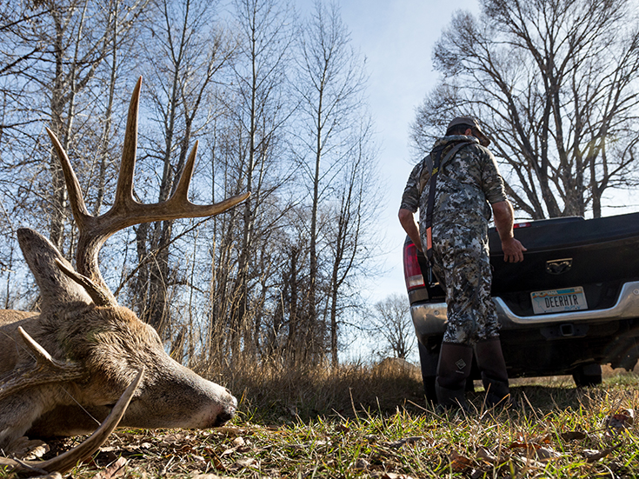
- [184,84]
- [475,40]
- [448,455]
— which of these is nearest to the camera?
[448,455]

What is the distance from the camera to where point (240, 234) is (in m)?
15.3

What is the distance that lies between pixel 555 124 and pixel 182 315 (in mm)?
23176

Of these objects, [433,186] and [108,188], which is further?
[108,188]

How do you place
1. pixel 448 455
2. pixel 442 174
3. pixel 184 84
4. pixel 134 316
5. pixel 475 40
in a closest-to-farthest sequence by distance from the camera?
pixel 448 455 < pixel 134 316 < pixel 442 174 < pixel 184 84 < pixel 475 40

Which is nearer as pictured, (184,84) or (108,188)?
(108,188)

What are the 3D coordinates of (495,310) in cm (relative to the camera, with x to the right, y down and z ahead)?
(166, 68, 451)

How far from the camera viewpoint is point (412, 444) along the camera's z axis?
2.44 m

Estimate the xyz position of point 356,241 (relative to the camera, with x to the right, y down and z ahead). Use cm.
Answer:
(145, 10, 1915)

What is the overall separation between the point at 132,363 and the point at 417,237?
10.8ft

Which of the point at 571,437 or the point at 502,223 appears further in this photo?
the point at 502,223

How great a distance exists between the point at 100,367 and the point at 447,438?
1.88 metres

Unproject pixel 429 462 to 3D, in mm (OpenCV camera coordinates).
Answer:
(512, 1042, 2180)

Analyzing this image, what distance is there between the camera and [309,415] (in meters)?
4.67

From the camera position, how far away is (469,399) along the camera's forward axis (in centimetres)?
447

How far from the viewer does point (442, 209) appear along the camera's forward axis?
15.2ft

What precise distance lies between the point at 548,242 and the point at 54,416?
442cm

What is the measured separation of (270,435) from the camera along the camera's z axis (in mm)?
2959

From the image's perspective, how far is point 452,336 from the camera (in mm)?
4213

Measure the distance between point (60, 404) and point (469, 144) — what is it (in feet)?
13.5

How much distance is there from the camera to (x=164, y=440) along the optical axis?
2872 mm

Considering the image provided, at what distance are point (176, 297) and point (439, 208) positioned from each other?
4.07m

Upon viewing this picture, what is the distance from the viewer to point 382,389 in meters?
6.14
